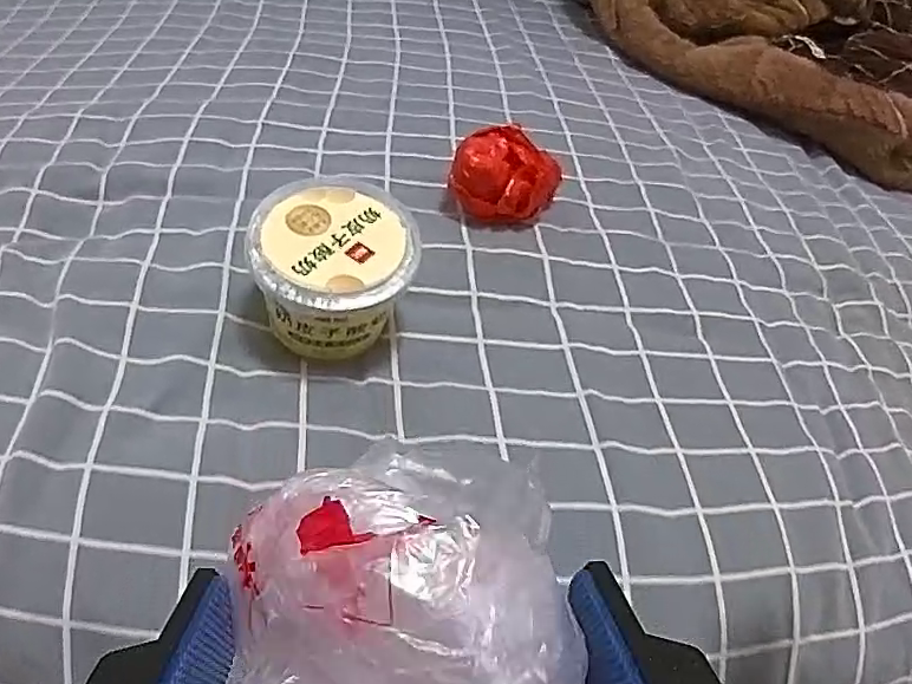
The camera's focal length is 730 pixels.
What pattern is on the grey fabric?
White grid lines
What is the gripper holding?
It is holding a crumpled clear plastic bag with red markings.
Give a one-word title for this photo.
Tidying
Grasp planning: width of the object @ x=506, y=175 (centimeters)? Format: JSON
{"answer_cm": 7}
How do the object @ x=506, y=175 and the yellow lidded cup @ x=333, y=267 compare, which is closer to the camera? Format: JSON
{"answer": "yellow lidded cup"}
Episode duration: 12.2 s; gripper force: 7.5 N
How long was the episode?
12.2 s
